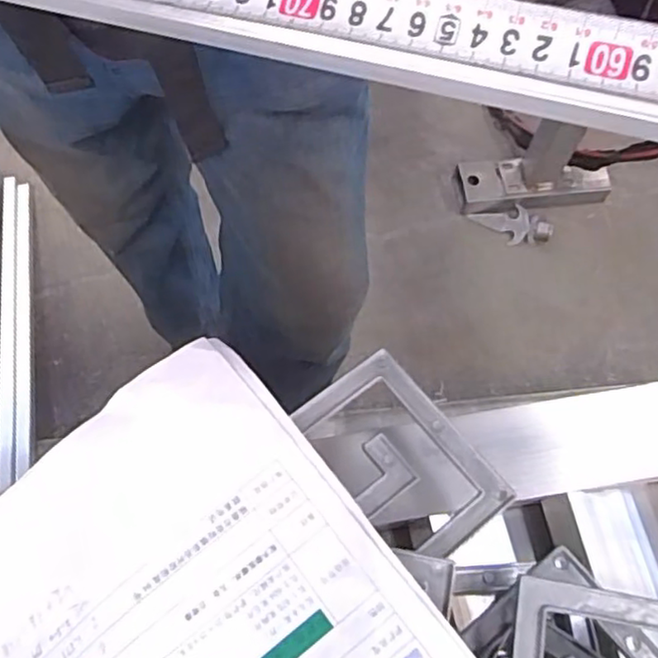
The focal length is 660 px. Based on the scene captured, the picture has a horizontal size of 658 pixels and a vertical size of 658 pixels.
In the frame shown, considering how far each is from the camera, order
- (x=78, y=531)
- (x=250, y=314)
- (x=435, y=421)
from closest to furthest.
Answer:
(x=78, y=531) < (x=435, y=421) < (x=250, y=314)

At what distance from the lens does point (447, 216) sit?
1.328m

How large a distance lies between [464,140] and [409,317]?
393mm

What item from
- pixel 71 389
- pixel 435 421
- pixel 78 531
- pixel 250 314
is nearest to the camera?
pixel 78 531

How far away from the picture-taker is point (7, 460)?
992 millimetres

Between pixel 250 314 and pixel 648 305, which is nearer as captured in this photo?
pixel 250 314

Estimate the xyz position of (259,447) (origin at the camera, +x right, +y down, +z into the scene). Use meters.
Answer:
(-0.031, 0.054, 0.297)

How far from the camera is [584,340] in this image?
1218 mm

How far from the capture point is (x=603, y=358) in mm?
1204

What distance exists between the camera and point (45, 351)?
46.45 inches

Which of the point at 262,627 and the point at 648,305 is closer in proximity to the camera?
the point at 262,627

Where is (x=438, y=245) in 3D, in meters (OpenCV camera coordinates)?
(0.211, -0.159, 1.305)

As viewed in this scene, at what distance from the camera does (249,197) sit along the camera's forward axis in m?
0.558

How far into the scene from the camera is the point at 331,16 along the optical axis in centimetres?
22.8

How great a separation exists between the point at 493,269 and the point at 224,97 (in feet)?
2.845

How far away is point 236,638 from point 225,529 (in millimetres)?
45

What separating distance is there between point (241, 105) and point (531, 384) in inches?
33.18

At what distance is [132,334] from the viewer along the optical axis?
120.5 centimetres

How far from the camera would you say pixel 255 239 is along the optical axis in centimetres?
58.0

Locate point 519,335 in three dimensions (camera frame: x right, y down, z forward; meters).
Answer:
(0.347, 0.013, 1.232)

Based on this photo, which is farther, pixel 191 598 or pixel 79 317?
pixel 79 317

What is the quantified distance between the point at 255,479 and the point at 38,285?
42.08 inches

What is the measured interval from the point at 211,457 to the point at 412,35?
188 mm
